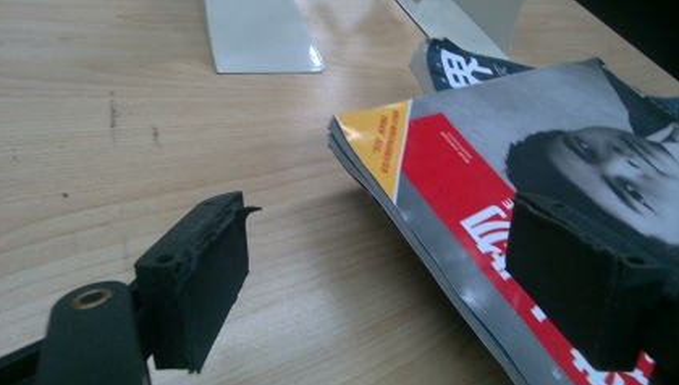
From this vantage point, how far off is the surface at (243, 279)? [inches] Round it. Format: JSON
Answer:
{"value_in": 4}
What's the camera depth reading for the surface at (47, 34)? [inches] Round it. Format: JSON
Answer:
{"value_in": 9}
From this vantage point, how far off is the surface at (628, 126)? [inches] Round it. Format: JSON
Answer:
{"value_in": 9}
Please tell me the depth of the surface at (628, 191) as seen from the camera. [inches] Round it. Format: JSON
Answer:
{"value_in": 8}
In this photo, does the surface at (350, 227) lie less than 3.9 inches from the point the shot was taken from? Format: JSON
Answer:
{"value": false}
